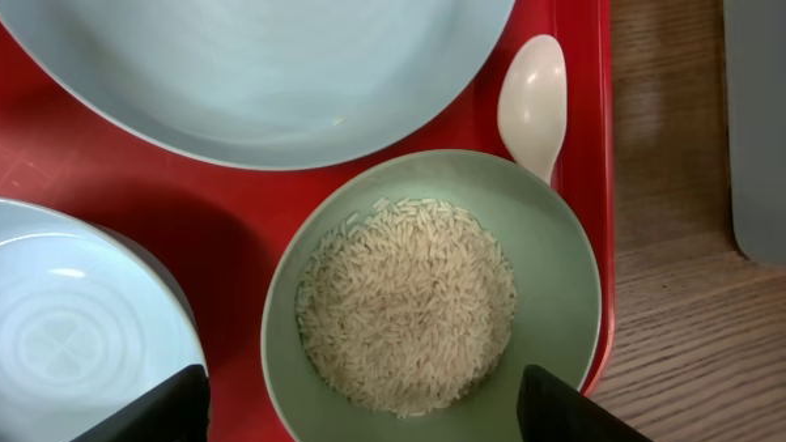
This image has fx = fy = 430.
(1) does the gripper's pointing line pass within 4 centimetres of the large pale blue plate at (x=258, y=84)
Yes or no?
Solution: no
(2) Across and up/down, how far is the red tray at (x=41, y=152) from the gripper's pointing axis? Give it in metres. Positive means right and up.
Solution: -0.115, 0.034
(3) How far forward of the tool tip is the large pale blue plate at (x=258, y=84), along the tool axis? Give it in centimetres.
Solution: 9.7
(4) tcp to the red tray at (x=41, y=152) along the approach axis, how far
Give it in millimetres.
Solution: 75
